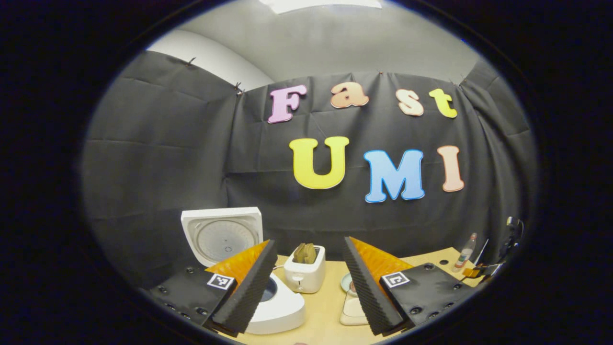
Question: How much extra depth does the spot at (399, 181) have over the spot at (224, 218)?
Answer: approx. 33 cm

Question: Roughly how far is the spot at (380, 112) from the white toaster at (304, 274) in the actual scene?
Answer: approx. 102 cm

Question: The white toaster at (304, 274) — depth?
Answer: approx. 45 cm

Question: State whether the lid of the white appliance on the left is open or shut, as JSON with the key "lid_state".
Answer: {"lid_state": "open"}

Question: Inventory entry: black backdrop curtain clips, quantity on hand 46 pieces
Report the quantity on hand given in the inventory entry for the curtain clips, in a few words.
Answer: 46 pieces

Question: Give me the range from the camera to the spot at (209, 131).
Answer: approx. 90 cm

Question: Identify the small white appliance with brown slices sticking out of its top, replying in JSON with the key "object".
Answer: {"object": "toaster"}

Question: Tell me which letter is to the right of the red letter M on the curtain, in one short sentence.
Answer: The letter M is blue, not red, and the letter to its right is I.

